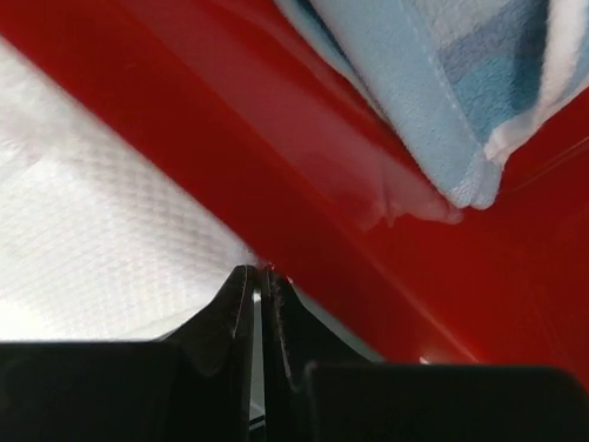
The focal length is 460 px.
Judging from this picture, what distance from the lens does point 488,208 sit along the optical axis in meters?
0.151

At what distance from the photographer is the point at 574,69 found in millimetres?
99

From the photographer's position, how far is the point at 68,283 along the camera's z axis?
0.180 m

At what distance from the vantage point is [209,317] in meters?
0.098

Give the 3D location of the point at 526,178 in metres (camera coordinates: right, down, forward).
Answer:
(0.071, -0.013, 0.146)

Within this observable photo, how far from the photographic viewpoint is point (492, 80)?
10.5cm

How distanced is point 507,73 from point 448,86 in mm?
12

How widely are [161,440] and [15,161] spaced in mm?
144

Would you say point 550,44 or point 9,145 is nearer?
point 550,44

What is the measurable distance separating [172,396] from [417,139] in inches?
3.73

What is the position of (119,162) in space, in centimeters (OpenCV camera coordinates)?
(-5.7, -1.9, 14.6)

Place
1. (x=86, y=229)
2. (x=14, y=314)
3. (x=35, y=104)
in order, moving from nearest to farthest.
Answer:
(x=35, y=104)
(x=86, y=229)
(x=14, y=314)

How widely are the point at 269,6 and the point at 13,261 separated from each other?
13.9 centimetres

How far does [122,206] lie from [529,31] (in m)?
0.128

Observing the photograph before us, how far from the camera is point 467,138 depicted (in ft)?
0.384

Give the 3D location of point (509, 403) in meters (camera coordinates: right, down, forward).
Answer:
(0.015, 0.013, 0.033)

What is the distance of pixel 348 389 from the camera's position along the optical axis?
36 millimetres

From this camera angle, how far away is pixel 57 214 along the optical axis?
16.0cm

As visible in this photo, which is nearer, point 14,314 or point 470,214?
point 470,214

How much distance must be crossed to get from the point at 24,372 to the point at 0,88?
13.1cm

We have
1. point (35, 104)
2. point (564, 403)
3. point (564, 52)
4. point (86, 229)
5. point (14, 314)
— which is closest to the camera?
point (564, 403)

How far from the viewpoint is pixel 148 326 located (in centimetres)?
19.2

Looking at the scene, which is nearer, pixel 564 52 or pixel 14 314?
pixel 564 52
